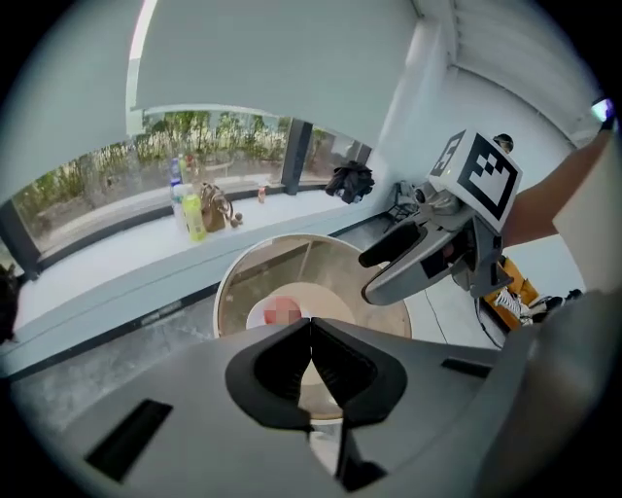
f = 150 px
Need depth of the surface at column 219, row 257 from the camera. About 0.657 m from the camera.
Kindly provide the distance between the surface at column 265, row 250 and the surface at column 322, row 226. They're about 0.742 m apart.
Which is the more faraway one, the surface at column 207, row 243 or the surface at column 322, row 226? The surface at column 322, row 226 is more distant.
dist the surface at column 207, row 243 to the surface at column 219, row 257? Roughly 0.117 m.
